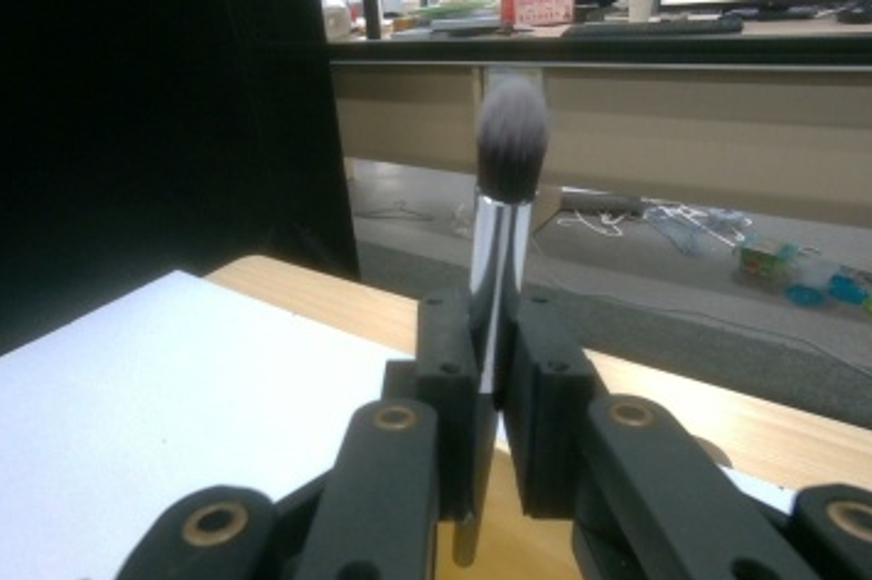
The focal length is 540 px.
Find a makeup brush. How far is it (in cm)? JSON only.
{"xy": [512, 116], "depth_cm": 6.9}
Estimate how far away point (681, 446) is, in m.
0.063
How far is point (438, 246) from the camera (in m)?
1.924
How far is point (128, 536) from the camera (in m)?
0.305
